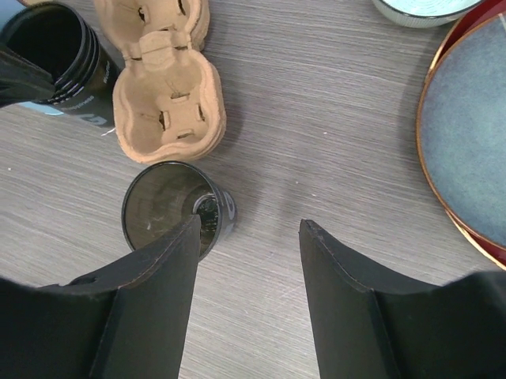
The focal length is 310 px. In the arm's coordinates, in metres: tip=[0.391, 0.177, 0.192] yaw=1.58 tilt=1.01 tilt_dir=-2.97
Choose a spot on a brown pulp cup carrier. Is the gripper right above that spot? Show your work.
Brown pulp cup carrier: pixel (168, 96)
Going straight down, the gripper lands at: (292, 225)
Error right in the picture ≈ -0.129 m
Error up in the picture ≈ 0.137 m
Picture right, in the arm's axes = (cos(yaw), sin(yaw)) = (cos(1.58), sin(1.58)) = (-0.009, 1.000)
Picture up, in the arm's axes = (-sin(yaw), cos(yaw)) = (-1.000, -0.009)
Move = error right × picture right + error up × picture up = -0.129 × (-0.009, 1.000) + 0.137 × (-1.000, -0.009) = (-0.136, -0.130) m
Goal = tip + move = (0.391, 0.177) + (-0.136, -0.130) = (0.255, 0.047) m
Length of the move = √((-0.136)² + (-0.130)²) = 0.188 m
Lined up (within 0.02 m)? 0.188 ≥ 0.02, so no
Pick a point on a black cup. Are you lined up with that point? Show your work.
Black cup: pixel (171, 191)
Going straight down, the gripper lands at: (292, 225)
Error right in the picture ≈ -0.113 m
Error up in the picture ≈ 0.033 m
Picture right, in the arm's axes = (cos(yaw), sin(yaw)) = (cos(1.58), sin(1.58)) = (-0.009, 1.000)
Picture up, in the arm's axes = (-sin(yaw), cos(yaw)) = (-1.000, -0.009)
Move = error right × picture right + error up × picture up = -0.113 × (-0.009, 1.000) + 0.033 × (-1.000, -0.009) = (-0.032, -0.113) m
Goal = tip + move = (0.391, 0.177) + (-0.032, -0.113) = (0.359, 0.064) m
Length of the move = √((-0.032)² + (-0.113)²) = 0.117 m
Lined up (within 0.02 m)? 0.117 ≥ 0.02, so no
